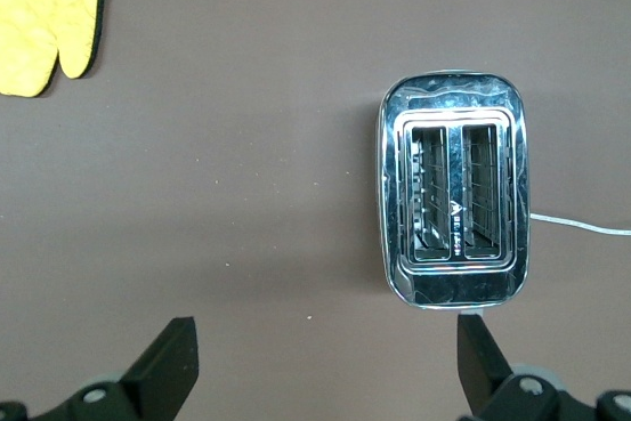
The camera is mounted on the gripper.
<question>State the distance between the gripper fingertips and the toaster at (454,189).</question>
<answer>~31.3 cm</answer>
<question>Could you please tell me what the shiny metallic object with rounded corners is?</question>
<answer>A toaster</answer>
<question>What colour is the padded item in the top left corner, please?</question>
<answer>Yellow with dark edging</answer>
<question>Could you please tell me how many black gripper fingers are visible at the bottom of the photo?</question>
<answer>There are two black gripper fingers visible.</answer>
